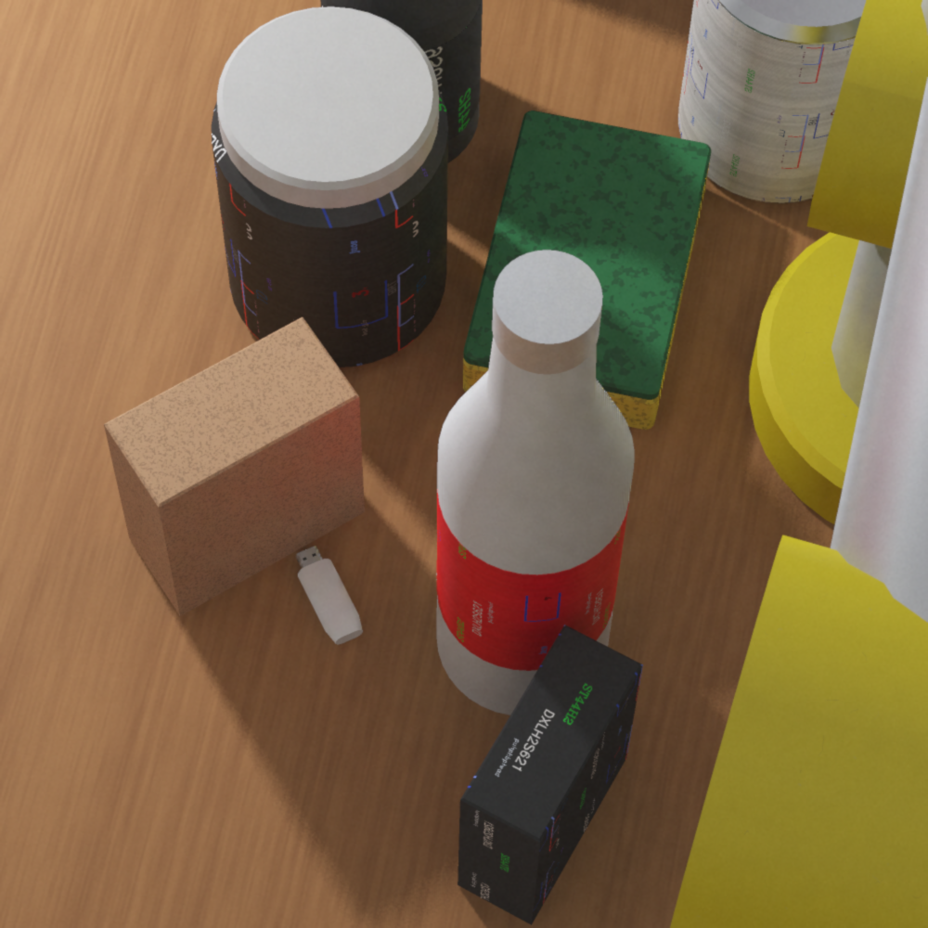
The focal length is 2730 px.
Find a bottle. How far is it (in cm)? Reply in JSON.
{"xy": [530, 486], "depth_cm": 80.4}
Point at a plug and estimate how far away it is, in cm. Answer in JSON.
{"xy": [328, 596], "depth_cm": 95.4}
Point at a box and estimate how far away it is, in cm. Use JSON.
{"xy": [239, 465], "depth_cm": 89.0}
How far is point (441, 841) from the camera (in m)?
0.921
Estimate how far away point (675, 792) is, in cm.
92.9
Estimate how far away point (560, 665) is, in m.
0.861
